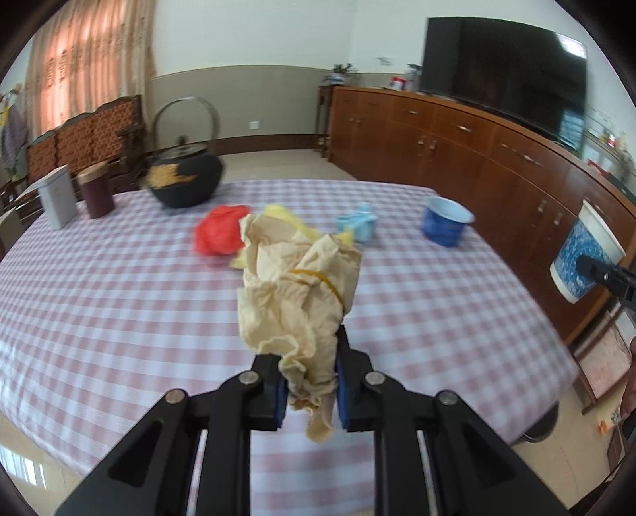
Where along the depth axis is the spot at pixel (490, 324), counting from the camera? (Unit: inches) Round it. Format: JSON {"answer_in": 9}
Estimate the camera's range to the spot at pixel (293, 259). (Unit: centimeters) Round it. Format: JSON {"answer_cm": 12}
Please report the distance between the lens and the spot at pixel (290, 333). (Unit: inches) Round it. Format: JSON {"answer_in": 4}
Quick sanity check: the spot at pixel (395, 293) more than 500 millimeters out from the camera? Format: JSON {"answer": false}
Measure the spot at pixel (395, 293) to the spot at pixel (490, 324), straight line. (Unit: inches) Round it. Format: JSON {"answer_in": 5}
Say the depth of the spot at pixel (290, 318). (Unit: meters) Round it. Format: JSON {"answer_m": 0.10}
